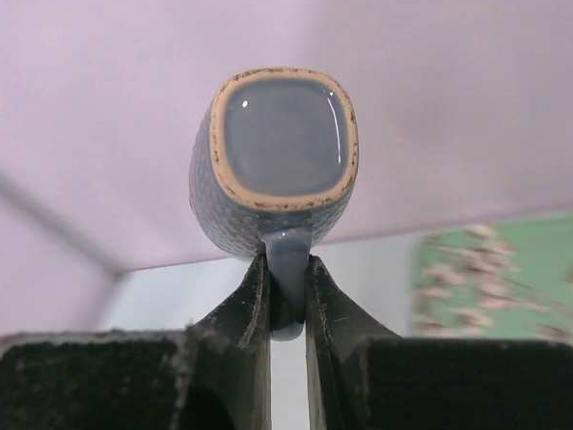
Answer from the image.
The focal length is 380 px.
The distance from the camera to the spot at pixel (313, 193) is 11.0 centimeters.
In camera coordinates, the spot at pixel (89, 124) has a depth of 59.6 centimeters.
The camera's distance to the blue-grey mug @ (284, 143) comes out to 11.1 centimeters.
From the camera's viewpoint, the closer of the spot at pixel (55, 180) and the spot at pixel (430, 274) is the spot at pixel (430, 274).
